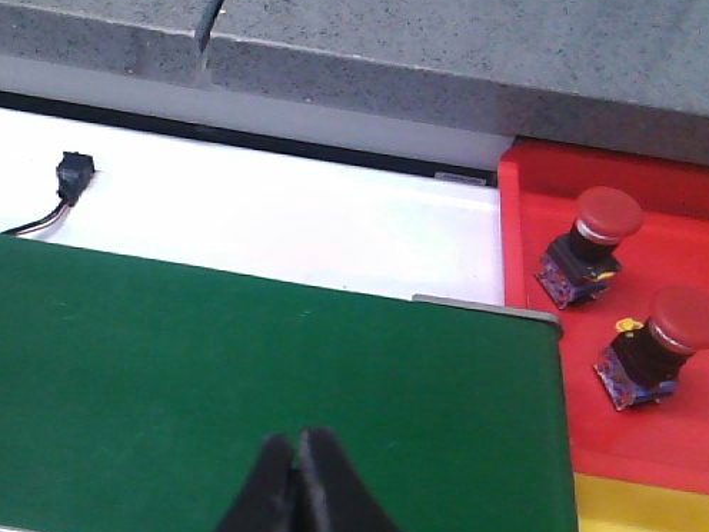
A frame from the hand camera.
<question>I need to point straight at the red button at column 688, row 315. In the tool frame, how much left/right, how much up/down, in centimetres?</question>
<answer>Right by 19.7 centimeters; down by 6.5 centimeters</answer>
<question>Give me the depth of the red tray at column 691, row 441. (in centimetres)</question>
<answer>40.1 centimeters</answer>
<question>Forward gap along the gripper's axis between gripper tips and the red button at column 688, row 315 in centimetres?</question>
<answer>23.8 centimeters</answer>
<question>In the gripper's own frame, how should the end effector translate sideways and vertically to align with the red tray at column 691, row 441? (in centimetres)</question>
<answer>Right by 22.1 centimeters; down by 14.7 centimeters</answer>
